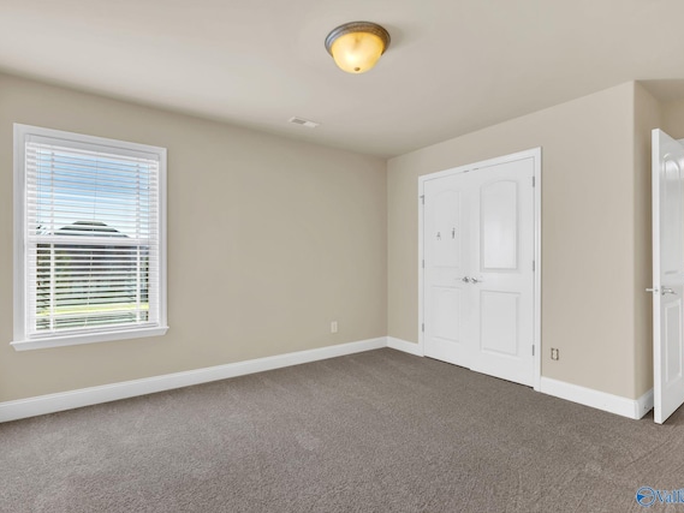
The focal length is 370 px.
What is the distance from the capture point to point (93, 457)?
2.18m

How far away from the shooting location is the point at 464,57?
8.15ft

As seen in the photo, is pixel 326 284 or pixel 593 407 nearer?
pixel 593 407

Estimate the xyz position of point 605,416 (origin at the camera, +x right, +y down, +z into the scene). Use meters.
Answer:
(1.97, 1.20, 2.89)

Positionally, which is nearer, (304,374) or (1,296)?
(1,296)

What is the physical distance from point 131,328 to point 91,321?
30 cm

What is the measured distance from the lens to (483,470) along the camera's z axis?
7.03ft

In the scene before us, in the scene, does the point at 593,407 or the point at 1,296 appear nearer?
the point at 1,296

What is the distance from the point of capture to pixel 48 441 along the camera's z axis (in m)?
2.34

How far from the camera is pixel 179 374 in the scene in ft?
11.1

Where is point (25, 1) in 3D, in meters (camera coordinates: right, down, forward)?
(-1.65, -1.33, 1.86)

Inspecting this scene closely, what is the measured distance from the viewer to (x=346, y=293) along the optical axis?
15.2ft

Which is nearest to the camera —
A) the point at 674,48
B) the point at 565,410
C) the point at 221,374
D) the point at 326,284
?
the point at 674,48

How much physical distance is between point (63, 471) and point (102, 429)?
20.1 inches

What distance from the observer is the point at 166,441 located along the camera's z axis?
2.39 m

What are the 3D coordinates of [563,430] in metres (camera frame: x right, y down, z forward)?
(1.53, 1.21, 2.65)

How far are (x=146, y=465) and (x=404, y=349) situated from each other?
3281 millimetres

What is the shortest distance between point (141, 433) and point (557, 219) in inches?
146

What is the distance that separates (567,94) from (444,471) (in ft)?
9.77

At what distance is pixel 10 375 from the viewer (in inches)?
103

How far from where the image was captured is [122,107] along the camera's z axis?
308 cm

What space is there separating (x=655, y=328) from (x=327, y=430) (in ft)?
8.08

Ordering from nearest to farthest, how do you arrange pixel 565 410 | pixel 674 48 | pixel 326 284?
pixel 674 48 < pixel 565 410 < pixel 326 284
